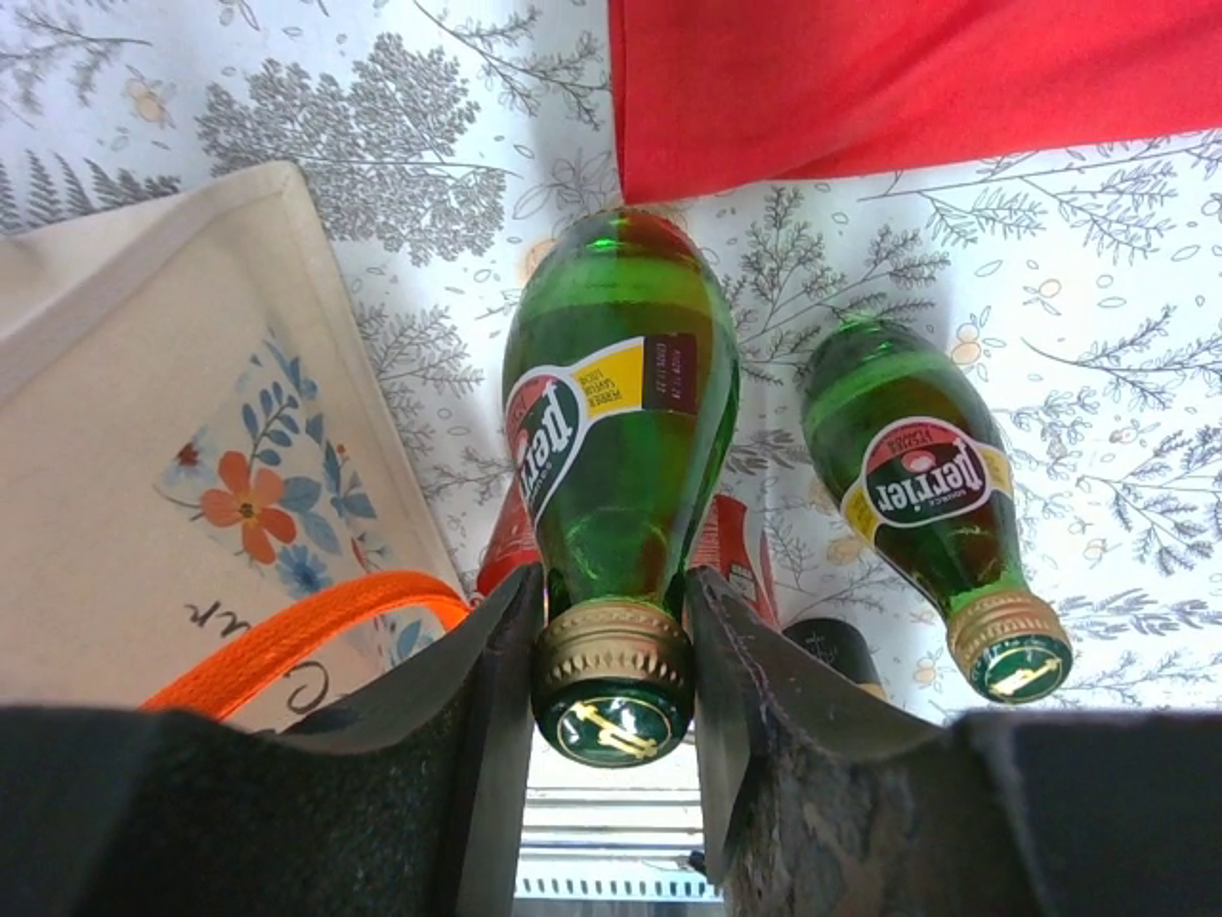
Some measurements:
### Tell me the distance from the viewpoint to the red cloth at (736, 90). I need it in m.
0.282 metres

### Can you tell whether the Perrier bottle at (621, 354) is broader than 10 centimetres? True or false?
false

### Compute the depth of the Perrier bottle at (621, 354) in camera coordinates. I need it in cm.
16.4 centimetres

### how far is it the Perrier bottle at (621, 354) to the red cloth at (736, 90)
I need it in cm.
17.3 centimetres

